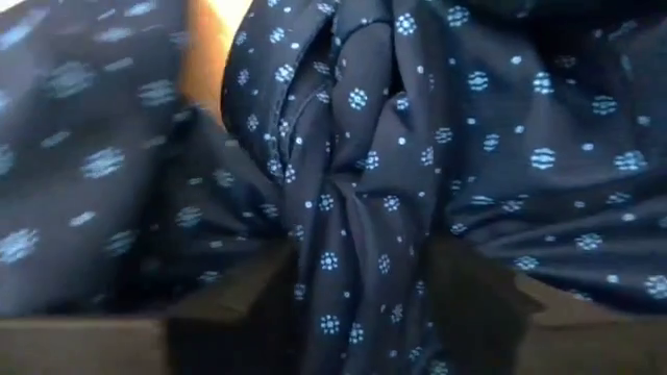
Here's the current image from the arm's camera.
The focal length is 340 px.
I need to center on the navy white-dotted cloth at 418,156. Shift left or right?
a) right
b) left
a
